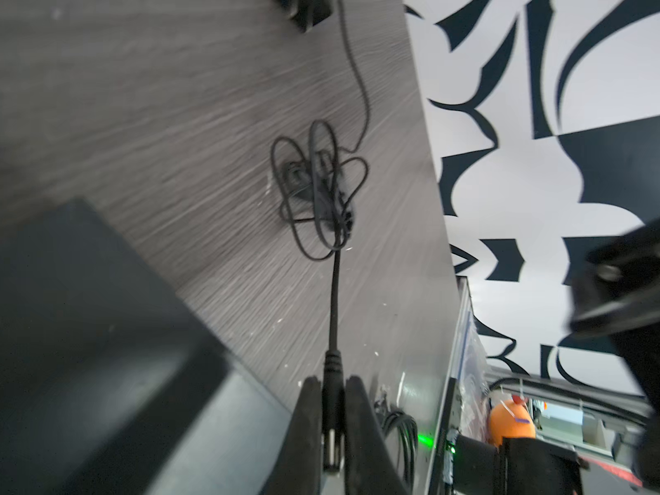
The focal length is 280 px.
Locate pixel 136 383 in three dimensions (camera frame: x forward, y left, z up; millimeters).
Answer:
(78, 54, -35)

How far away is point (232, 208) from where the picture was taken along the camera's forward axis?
0.132 metres

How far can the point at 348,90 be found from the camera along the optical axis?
8.81 inches

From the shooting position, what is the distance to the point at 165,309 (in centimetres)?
8.4

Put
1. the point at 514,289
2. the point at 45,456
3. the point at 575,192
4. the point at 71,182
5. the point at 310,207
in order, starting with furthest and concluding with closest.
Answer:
the point at 514,289 → the point at 575,192 → the point at 310,207 → the point at 71,182 → the point at 45,456

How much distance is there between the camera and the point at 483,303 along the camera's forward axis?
618mm

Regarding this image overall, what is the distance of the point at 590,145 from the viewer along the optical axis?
0.383 m

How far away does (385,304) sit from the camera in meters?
0.273

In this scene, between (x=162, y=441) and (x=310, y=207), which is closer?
(x=162, y=441)

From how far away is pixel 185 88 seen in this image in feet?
0.376

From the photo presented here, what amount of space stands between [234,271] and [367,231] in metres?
0.141

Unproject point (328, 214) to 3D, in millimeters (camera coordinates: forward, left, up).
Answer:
(173, 0, 20)

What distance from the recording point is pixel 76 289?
67 millimetres

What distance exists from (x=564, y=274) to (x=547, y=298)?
0.064 m

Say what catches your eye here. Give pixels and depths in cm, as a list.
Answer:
- plug (331, 422): 7.7 cm

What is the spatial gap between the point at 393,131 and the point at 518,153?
261 mm

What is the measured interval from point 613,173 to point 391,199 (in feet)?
1.155

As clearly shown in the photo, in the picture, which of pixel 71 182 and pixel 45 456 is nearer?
pixel 45 456
